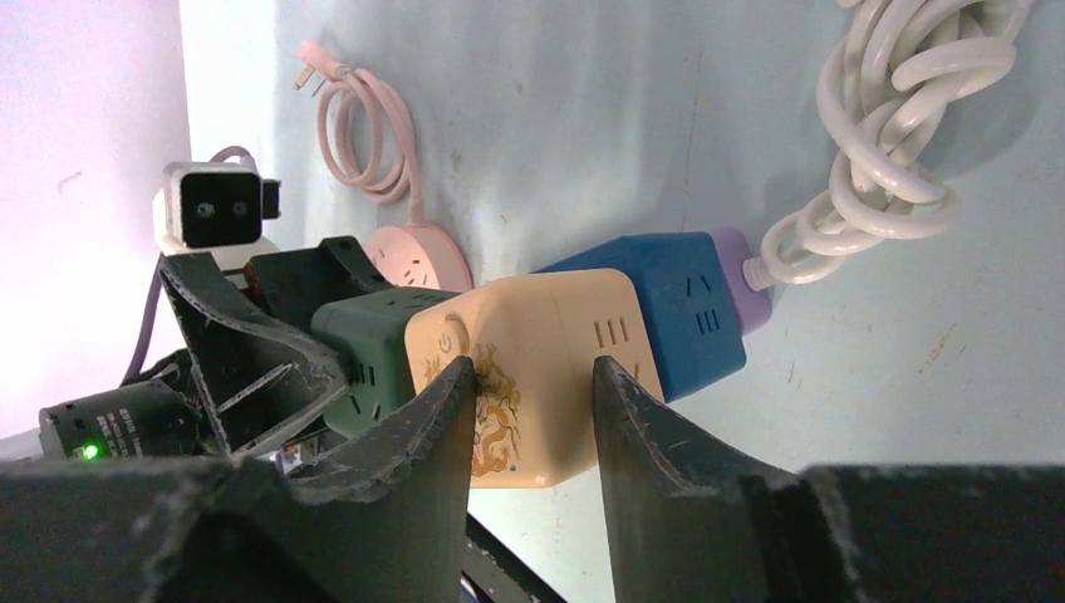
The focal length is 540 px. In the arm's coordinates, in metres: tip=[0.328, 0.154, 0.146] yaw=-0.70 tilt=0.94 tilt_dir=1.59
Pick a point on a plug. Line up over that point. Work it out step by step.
Plug: pixel (534, 323)
Going straight down, the gripper lands at: (534, 367)
Offset right in the image ~ 0.002 m
Offset up in the image ~ 0.013 m
Image right, in the arm's axes = (cos(yaw), sin(yaw)) = (cos(-0.70), sin(-0.70)) = (0.765, -0.644)
Image up, in the arm's axes = (-sin(yaw), cos(yaw)) = (0.644, 0.765)
Move = offset right * image right + offset up * image up = 0.002 * (0.765, -0.644) + 0.013 * (0.644, 0.765) = (0.010, 0.009) m
Target = tip + move = (0.328, 0.154) + (0.010, 0.009) = (0.338, 0.163) m
Distance to move = sqrt(0.010**2 + 0.009**2) = 0.013 m
Lined up to begin with (within 0.02 m)? 0.013 < 0.02, so yes
